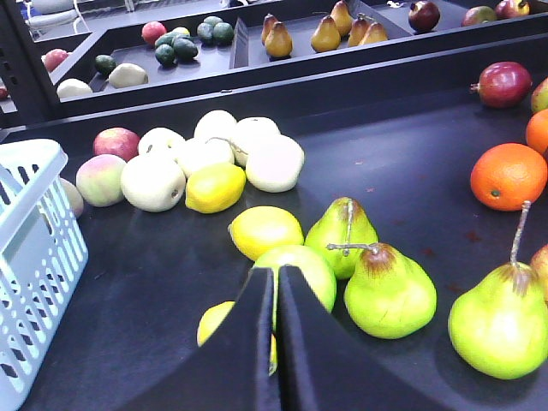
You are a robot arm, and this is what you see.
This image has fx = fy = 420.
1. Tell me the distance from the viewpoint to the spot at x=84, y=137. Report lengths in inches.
about 31.4 inches
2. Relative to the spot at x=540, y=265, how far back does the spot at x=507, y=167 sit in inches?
about 4.4 inches
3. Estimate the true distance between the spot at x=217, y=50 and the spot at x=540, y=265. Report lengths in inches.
about 45.5 inches
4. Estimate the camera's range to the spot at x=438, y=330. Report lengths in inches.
about 15.1 inches
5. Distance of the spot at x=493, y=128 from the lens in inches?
about 26.7 inches
